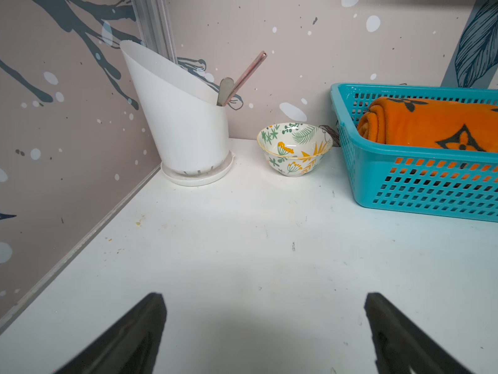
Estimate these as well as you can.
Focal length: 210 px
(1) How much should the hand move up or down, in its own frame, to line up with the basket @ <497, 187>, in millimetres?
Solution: It's 24mm down in the gripper's frame.
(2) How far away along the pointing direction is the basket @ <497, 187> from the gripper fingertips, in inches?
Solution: Something like 5.8in.
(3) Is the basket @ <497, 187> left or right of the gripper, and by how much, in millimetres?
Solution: Best guess: 262mm right.
